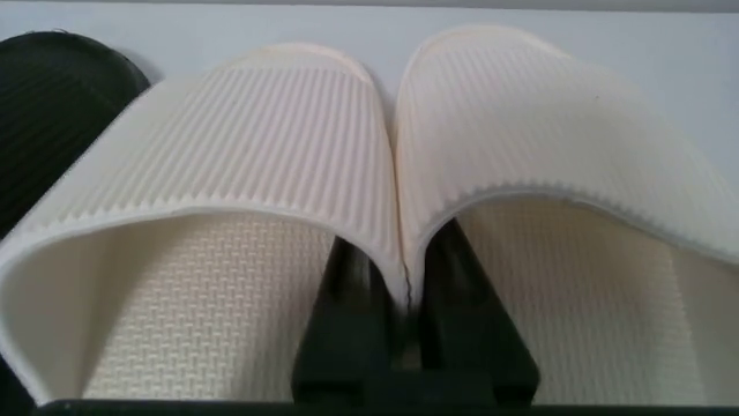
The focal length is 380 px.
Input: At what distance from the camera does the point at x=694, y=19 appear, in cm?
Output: It's roughly 17cm from the lens.
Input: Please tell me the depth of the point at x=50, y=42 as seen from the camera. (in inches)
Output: Roughly 7in.
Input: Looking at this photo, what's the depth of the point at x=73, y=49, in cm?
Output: The camera is 17cm from the point at x=73, y=49.
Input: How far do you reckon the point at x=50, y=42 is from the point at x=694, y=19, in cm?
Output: Just about 29cm.
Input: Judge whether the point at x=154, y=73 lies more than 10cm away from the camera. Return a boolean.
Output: true
